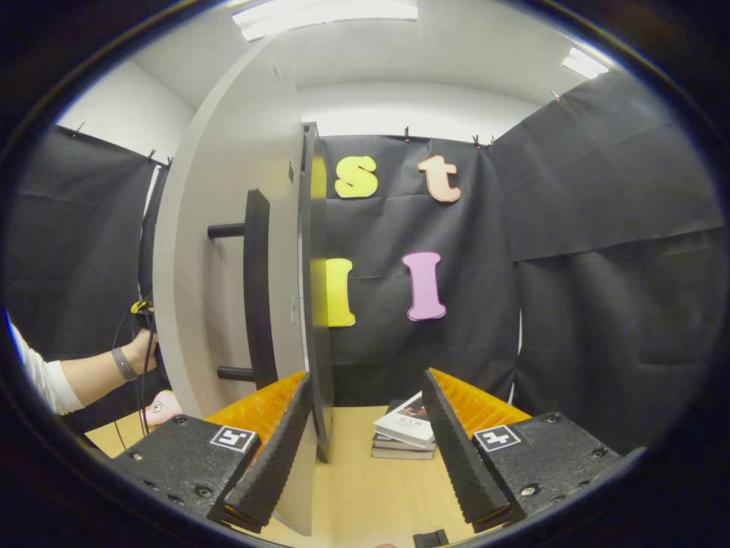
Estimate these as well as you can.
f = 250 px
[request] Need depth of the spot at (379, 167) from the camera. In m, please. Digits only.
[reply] 1.006
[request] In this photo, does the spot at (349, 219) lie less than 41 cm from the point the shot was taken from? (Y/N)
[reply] N.
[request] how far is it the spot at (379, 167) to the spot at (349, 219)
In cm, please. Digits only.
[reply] 32.2
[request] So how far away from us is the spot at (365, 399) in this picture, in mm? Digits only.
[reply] 912
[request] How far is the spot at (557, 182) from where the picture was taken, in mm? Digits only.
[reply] 613
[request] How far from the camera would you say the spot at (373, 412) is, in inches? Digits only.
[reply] 32.8
